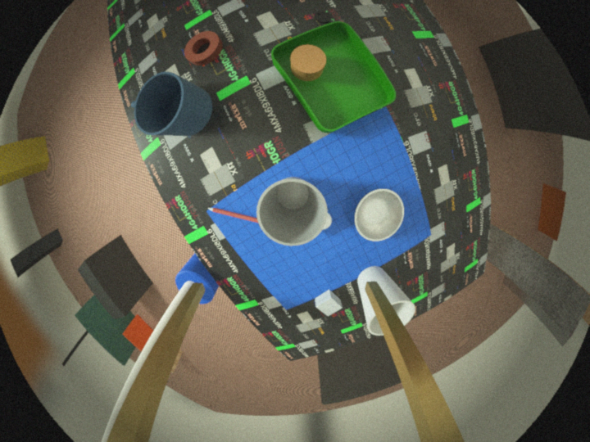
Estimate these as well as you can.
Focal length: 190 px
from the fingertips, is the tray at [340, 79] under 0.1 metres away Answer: No.
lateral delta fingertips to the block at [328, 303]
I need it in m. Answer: 0.073 metres right.
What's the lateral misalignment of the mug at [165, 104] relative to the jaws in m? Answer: 0.194 metres left.
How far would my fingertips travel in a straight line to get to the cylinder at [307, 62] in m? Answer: 0.263 metres.
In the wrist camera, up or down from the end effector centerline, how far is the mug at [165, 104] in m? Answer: 0.153 metres up.
